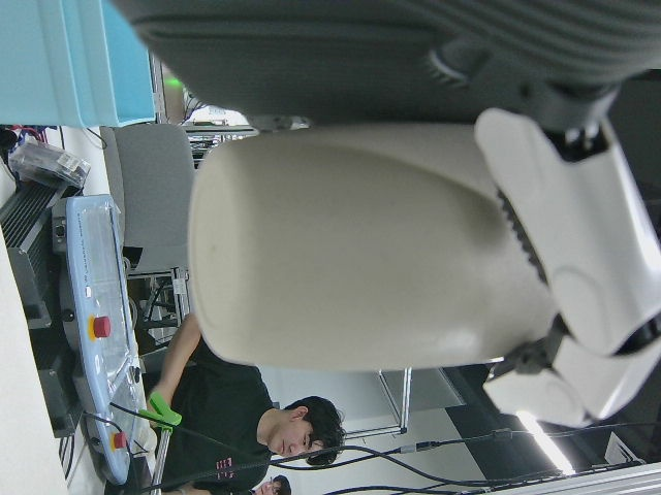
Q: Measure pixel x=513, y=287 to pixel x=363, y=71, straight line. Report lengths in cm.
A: 5.7 cm
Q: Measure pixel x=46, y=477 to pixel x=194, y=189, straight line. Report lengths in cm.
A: 54.6 cm
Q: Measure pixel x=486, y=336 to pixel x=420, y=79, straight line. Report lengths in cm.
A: 5.8 cm
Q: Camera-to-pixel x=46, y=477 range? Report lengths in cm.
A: 51.0 cm
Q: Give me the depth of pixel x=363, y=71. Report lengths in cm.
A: 8.5 cm
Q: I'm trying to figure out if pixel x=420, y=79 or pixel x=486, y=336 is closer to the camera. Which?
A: Pixel x=420, y=79
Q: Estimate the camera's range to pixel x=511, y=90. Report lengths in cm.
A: 7.9 cm
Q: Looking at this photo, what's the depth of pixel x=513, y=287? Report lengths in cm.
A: 10.6 cm
